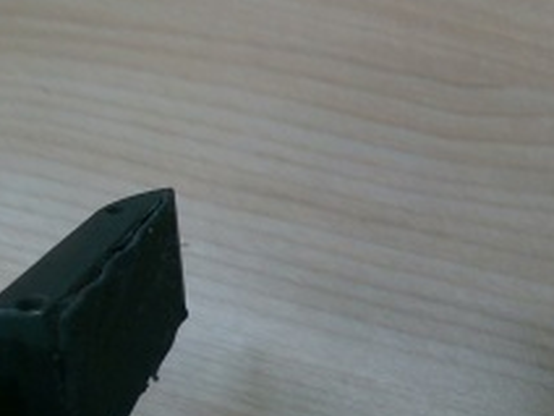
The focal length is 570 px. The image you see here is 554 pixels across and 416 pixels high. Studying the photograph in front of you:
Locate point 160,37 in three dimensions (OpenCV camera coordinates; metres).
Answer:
(-0.035, -0.052, 0.177)

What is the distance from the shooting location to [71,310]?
6.7 cm

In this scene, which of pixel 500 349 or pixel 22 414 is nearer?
pixel 22 414

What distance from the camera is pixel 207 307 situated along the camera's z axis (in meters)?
0.131

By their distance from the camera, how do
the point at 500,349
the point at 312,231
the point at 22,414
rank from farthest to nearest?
the point at 312,231
the point at 500,349
the point at 22,414

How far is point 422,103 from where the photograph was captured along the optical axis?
15.0 centimetres

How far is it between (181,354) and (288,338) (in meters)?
0.023

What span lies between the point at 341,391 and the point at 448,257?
1.49 inches

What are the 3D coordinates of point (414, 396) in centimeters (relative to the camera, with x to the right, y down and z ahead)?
(2.8, 3.8, 11.4)

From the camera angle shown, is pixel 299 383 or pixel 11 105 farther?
pixel 11 105

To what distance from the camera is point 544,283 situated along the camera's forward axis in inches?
4.73

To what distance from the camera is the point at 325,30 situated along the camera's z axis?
169 mm

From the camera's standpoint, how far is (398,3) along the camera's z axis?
17.0 centimetres

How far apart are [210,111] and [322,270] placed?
0.058 metres

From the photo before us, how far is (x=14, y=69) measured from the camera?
0.586 feet

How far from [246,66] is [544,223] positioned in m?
0.093

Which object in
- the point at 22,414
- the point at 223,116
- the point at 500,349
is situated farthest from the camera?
the point at 223,116

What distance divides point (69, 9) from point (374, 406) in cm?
15.4

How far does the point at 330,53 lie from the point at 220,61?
0.032m

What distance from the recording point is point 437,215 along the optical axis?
0.132m

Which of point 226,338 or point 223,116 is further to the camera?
point 223,116

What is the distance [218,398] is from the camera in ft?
0.396

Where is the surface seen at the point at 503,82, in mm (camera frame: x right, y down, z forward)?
(63, -35, 149)
